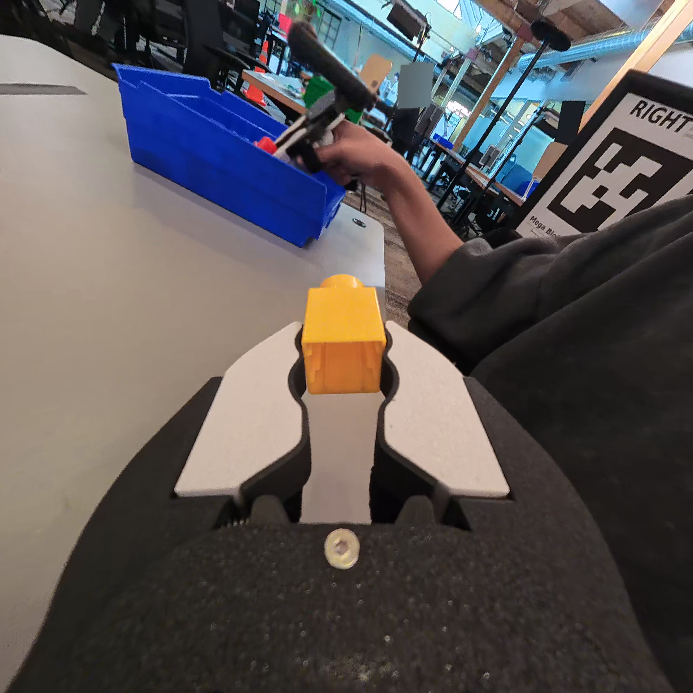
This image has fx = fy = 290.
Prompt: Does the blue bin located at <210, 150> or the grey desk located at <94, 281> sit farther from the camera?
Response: the blue bin

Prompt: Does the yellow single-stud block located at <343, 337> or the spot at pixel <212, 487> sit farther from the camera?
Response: the yellow single-stud block located at <343, 337>

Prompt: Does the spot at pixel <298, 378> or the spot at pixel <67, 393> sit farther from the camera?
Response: the spot at pixel <67, 393>

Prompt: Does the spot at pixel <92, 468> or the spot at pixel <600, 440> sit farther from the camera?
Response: the spot at pixel <600, 440>

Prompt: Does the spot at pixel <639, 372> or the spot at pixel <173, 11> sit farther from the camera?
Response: the spot at pixel <173, 11>

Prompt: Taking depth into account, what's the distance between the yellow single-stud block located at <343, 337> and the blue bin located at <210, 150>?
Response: 411 mm

